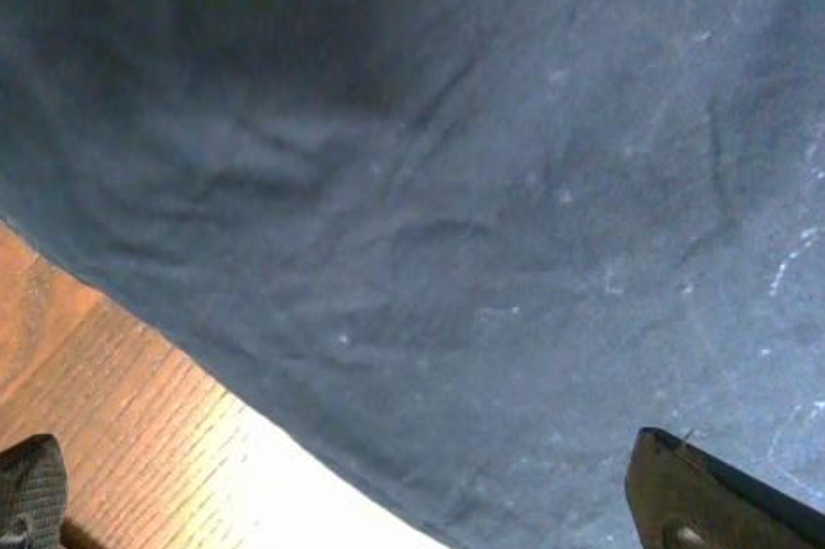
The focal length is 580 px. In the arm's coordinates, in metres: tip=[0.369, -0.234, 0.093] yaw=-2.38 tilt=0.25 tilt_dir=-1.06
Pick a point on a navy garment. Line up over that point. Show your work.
Navy garment: at (490, 193)
Going straight down, the gripper lands at: (323, 322)
Offset right in the picture: about 0.052 m
Offset up in the picture: about 0.043 m
Picture right, in the arm's axes = (cos(yaw), sin(yaw)) = (cos(-2.38), sin(-2.38)) = (-0.724, -0.690)
Picture up, in the arm's axes = (-sin(yaw), cos(yaw)) = (0.690, -0.724)
Move = offset right * picture right + offset up * picture up = 0.052 * (-0.724, -0.690) + 0.043 * (0.690, -0.724) = (-0.008, -0.067) m
Target = tip + move = (0.369, -0.234) + (-0.008, -0.067) = (0.361, -0.301) m
Distance to move = sqrt((-0.008)^2 + (-0.067)^2) = 0.067 m
Lined up before the move (within 0.02 m)? 0.067 >= 0.02, so no
